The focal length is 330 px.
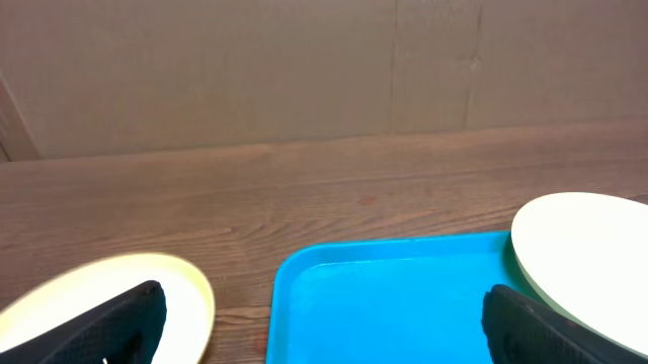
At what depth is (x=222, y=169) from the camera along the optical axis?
1.755 feet

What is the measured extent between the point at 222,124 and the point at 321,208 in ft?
0.977

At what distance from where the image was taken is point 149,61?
552 mm

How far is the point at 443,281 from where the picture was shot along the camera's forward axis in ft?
1.005

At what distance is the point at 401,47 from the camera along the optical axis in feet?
1.847

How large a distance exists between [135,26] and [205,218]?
1.159 feet

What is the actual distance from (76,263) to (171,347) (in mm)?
191

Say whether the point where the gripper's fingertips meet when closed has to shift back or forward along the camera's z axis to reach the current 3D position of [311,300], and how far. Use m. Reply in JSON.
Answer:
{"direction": "forward", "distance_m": 0.202}

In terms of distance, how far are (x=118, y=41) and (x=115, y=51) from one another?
1.7cm

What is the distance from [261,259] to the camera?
0.350 m

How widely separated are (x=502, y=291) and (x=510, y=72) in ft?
2.057

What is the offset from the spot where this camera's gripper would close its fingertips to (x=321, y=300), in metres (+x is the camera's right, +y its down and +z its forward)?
(-0.003, 0.073, 0.201)

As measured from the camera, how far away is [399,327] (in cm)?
26.6

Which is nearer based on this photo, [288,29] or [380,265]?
[380,265]

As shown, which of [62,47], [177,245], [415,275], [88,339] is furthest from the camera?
[62,47]

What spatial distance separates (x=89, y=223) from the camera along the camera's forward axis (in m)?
0.419

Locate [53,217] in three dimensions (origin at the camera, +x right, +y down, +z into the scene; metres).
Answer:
(-0.364, 0.047, 0.435)

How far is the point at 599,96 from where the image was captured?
2.045 ft

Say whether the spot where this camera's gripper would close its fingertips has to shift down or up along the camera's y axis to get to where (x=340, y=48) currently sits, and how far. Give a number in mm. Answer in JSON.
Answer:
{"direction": "up", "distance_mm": 263}

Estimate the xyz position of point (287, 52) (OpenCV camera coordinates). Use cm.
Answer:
(-6.5, -22.2, 55.7)

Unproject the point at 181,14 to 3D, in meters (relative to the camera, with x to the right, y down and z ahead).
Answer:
(-0.230, -0.269, 0.522)

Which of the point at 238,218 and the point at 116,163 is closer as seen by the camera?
the point at 238,218

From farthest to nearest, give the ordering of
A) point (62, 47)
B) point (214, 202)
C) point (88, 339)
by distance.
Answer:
point (62, 47) > point (214, 202) > point (88, 339)

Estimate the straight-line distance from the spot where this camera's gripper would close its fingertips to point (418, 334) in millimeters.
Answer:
199

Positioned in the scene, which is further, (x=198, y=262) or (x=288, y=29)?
(x=288, y=29)

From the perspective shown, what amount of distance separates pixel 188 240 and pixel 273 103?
0.308 meters

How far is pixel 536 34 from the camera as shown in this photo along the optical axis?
0.565m
